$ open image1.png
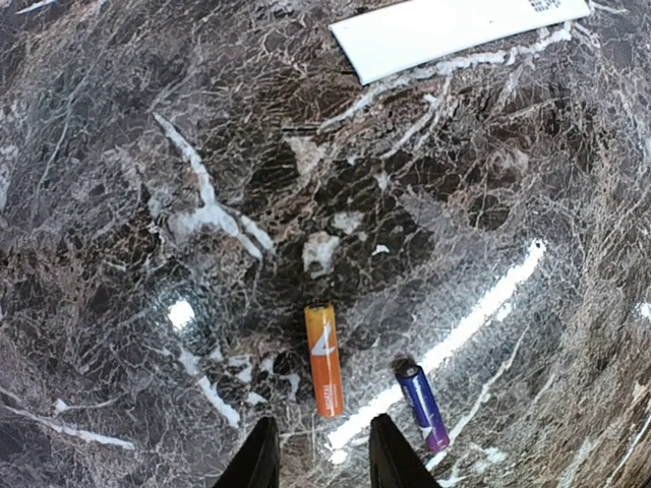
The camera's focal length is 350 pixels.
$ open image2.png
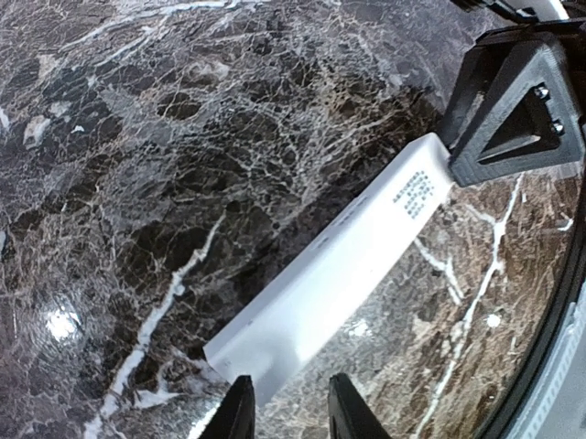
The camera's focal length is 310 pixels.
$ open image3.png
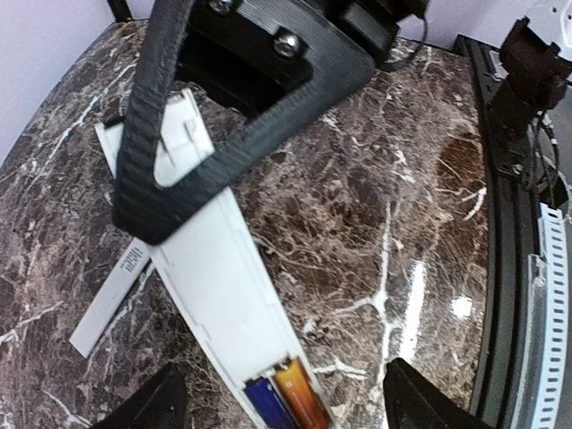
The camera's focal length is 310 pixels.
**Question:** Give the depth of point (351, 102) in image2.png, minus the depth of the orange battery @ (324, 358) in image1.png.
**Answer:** 4.5 cm

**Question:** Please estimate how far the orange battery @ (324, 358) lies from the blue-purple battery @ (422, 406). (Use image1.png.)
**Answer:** 4.5 cm

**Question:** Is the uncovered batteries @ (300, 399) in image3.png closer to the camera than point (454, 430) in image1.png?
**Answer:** Yes

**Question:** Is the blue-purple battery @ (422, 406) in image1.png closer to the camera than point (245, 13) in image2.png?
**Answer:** Yes

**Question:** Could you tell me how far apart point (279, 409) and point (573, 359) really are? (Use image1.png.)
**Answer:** 14.4 cm

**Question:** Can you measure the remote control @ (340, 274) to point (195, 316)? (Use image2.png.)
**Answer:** 6.2 cm

